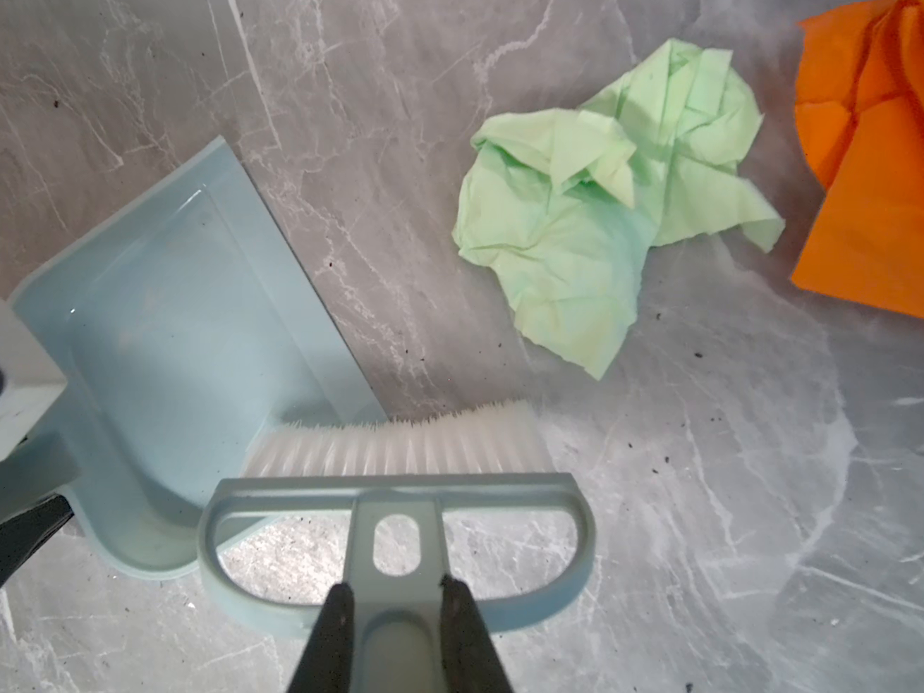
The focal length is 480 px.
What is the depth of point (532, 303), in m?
0.156
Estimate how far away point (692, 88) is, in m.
0.147
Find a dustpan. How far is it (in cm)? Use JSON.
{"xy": [176, 315], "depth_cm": 19.8}
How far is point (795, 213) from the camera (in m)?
0.167
